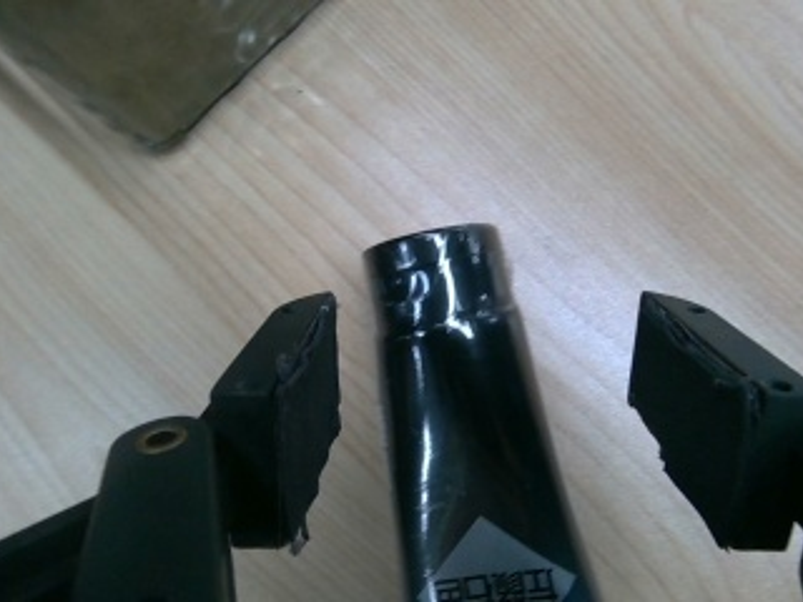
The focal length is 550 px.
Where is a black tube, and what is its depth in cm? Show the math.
Location: (488, 533)
Edge pixels: (387, 429), (539, 411)
Size in the image = √((539 - 387)² + (429 - 411)²) = 153 px
Real size ≈ 3.7 cm
Distance from the camera = focal length × real size / size in the image = 550 × 3.7 / 153 = 13.3 cm
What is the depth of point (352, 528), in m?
0.160
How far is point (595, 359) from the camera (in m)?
0.163
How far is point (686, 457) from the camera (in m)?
0.082
